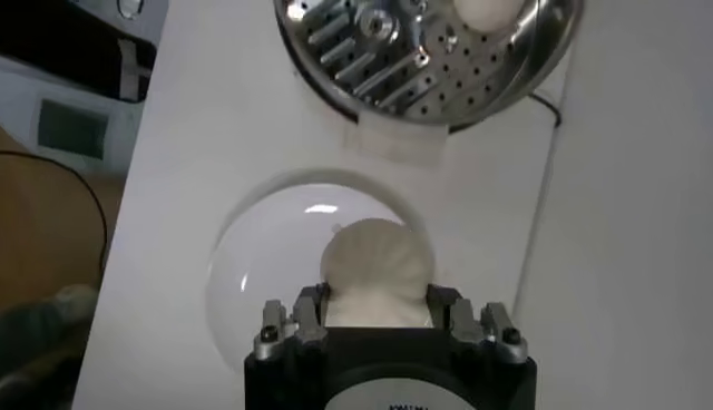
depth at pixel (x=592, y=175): 568 millimeters.
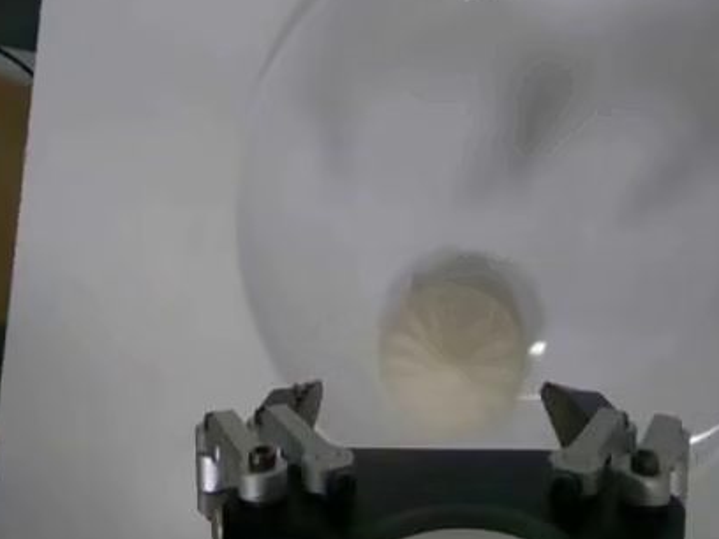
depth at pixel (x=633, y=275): 308 millimeters.
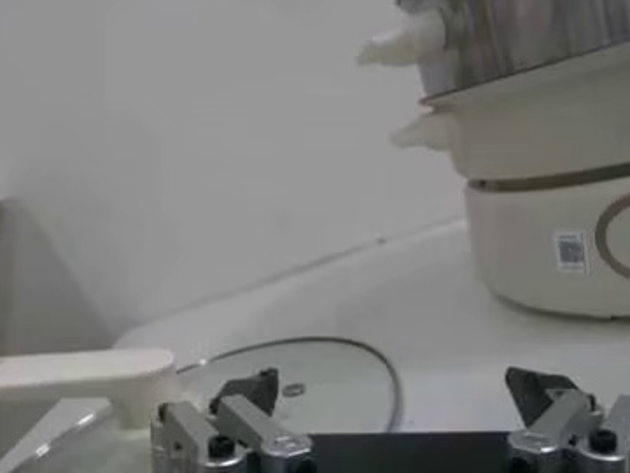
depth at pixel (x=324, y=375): 402 millimeters.
